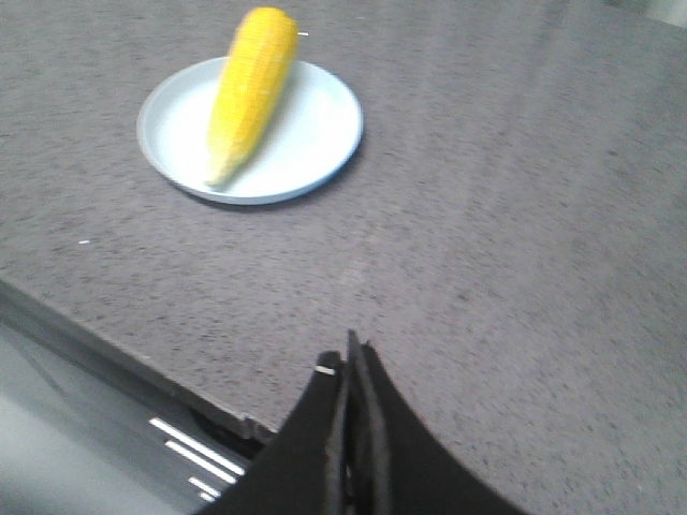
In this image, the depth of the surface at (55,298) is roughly 35.4cm.
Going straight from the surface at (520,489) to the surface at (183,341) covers 21.9cm.
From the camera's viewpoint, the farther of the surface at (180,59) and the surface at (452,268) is the surface at (180,59).
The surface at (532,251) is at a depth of 40.3cm.
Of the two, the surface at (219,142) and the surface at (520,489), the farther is the surface at (219,142).
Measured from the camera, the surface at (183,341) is 34.0cm away.
